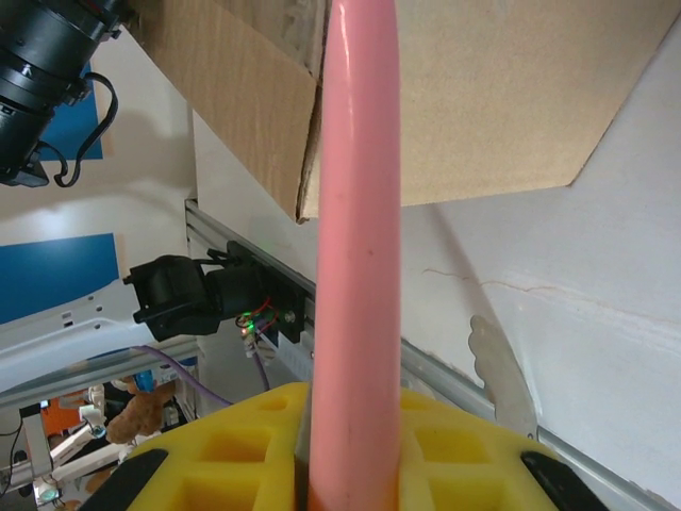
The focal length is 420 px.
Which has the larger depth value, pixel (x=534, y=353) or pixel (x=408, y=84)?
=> Pixel (x=534, y=353)
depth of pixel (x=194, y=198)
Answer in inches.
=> 30.2 in
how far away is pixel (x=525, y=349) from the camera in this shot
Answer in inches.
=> 9.7 in
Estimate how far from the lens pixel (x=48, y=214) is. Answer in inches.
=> 25.1 in
